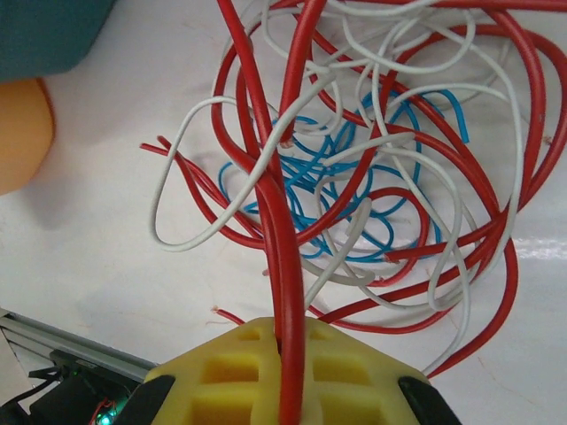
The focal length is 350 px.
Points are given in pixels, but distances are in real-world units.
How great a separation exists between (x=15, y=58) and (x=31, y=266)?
34.0 centimetres

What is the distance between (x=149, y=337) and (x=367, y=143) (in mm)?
284

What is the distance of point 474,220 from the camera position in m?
0.134

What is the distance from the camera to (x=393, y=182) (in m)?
0.145

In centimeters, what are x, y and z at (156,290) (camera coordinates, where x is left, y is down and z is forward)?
(10.2, 6.4, 28.1)

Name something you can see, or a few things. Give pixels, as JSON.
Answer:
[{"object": "single red cable", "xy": [282, 229]}]

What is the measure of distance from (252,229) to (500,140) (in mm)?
123

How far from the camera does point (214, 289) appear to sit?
0.238m

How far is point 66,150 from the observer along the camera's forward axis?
0.898 feet

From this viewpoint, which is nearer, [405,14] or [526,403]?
[405,14]

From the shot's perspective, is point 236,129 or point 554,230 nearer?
point 554,230

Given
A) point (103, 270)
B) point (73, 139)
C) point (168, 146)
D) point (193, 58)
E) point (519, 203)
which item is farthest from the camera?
point (103, 270)

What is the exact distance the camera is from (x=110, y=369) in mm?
386

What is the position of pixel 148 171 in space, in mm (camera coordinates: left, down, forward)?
(88, -27, 230)

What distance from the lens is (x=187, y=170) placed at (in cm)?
19.5

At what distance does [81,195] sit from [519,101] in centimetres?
30.2

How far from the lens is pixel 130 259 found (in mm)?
285

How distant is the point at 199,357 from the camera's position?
7.0cm
